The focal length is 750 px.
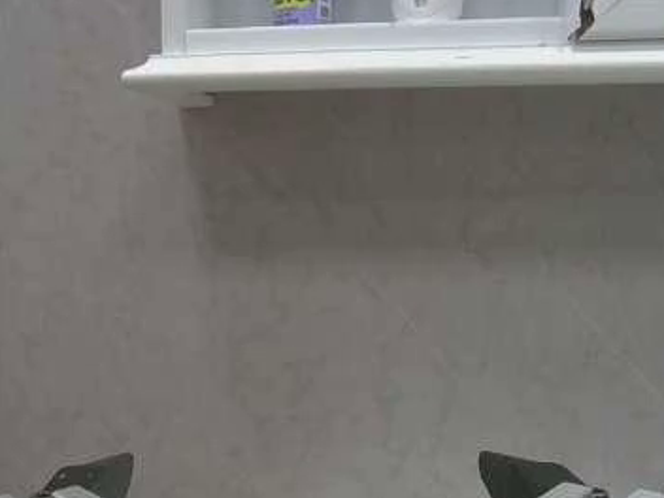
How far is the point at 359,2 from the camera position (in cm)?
60.9

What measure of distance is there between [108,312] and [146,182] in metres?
0.121

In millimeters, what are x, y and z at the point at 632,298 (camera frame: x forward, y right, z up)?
(595, 234, -40)

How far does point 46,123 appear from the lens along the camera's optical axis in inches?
24.90

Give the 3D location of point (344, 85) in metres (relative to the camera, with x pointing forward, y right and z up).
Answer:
(0.496, 0.007, 0.107)

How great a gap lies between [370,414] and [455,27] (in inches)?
12.39

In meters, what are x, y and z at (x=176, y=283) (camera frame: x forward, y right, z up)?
(0.634, -0.136, -0.031)

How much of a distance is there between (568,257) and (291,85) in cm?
26.5

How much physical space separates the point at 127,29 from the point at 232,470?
1.287 feet

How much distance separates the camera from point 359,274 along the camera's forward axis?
0.617m

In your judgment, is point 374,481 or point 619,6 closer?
point 619,6

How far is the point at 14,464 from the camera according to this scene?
66.3 centimetres

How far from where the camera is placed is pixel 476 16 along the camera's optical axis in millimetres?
600

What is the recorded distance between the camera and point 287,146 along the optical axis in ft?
2.013

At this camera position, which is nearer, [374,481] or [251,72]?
[251,72]

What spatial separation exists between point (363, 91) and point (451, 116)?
0.073m

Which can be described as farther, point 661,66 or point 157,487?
point 157,487

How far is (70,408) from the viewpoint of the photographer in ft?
2.142

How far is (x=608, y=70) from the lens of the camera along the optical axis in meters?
0.474

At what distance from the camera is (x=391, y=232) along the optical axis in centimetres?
61.1

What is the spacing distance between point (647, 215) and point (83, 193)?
462mm
